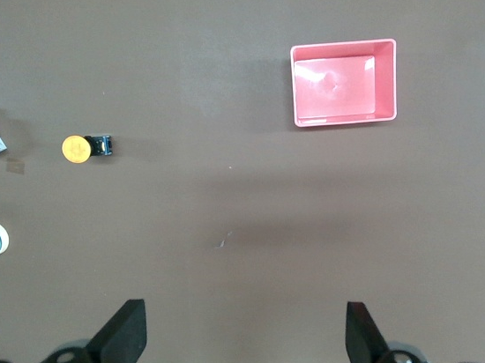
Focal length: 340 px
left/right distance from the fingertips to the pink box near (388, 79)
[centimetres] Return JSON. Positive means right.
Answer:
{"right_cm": 18.1}
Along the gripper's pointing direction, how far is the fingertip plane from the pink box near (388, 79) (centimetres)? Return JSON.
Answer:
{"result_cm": 34.4}
